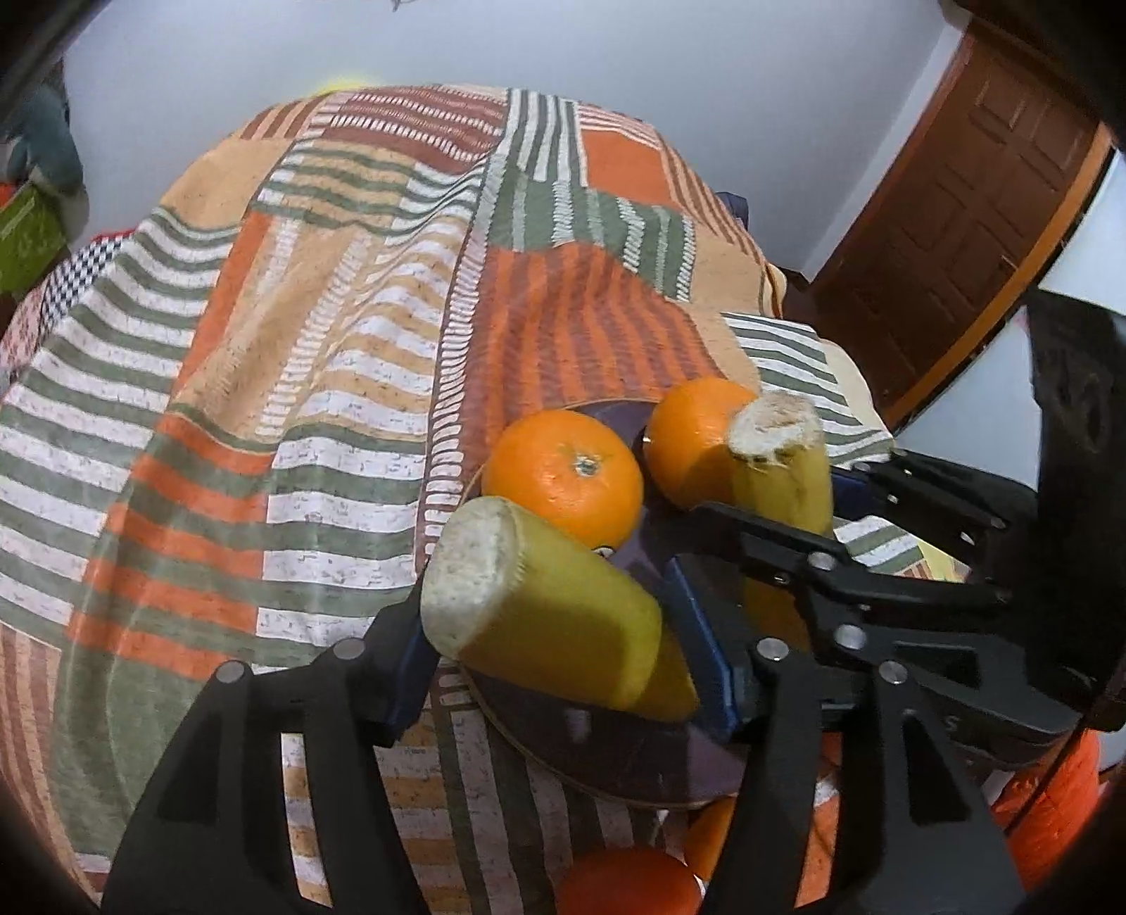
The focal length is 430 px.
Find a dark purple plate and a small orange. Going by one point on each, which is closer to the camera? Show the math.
Dark purple plate: at (616, 754), depth: about 12.7 cm
Small orange: at (561, 465), depth: about 15.1 cm
Comparison: 12.7 < 15.1
Answer: dark purple plate
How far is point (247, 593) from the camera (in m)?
0.135
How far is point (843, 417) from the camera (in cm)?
31.2
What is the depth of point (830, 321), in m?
1.794
